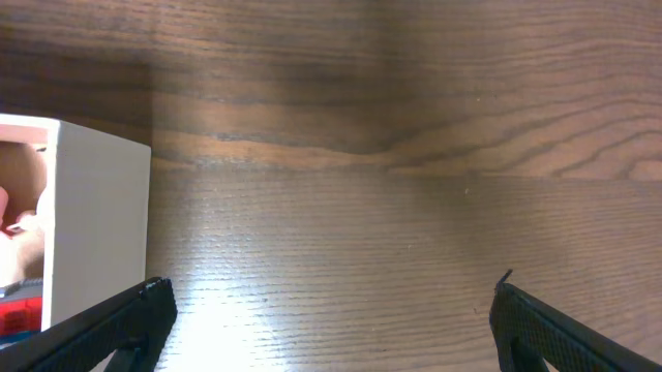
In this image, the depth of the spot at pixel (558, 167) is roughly 280 millimeters.
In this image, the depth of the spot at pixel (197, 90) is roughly 229 millimeters.
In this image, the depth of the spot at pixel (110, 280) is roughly 170 millimeters.
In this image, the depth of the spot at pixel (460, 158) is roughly 264 millimeters.
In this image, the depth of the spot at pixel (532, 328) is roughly 77 millimeters.
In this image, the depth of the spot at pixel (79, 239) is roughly 140 millimeters.
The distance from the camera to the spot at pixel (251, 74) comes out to 235 millimeters.
